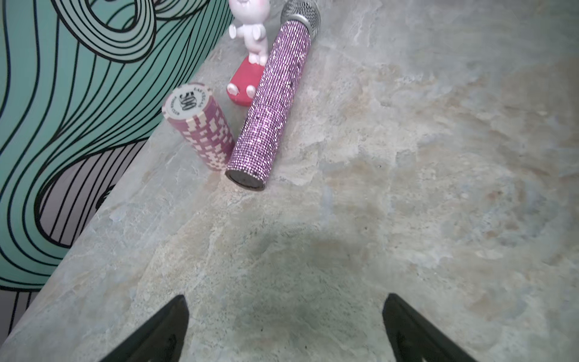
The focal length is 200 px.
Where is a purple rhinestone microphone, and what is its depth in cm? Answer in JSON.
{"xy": [250, 163], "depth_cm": 17.1}
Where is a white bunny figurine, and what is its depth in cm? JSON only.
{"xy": [250, 11], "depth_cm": 21.7}
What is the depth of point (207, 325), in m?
0.151
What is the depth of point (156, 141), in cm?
24.2
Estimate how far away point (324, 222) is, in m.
0.173
